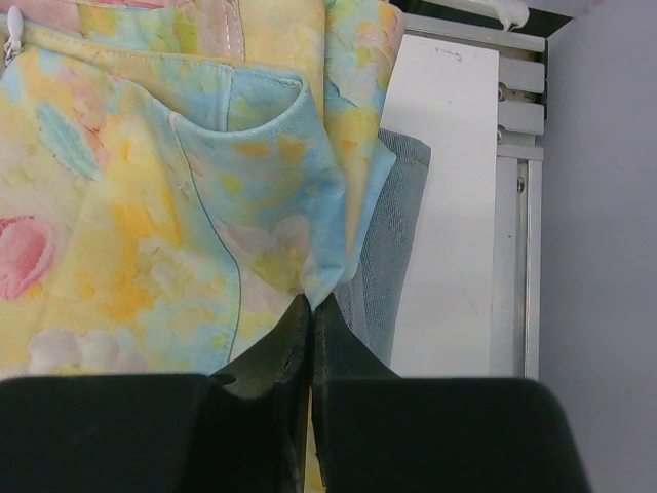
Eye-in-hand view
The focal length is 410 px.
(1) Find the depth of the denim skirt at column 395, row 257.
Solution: Around 8.5in.
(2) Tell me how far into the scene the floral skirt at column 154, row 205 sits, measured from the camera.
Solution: Maybe 5.7in.
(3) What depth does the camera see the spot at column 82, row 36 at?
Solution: Depth: 5.6in.
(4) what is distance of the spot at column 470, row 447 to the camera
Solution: Depth: 1.2in.
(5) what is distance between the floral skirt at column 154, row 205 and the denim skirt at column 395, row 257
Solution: Approximately 4.8in.
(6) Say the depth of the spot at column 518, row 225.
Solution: I'd say 10.9in.
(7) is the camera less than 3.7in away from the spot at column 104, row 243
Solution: No
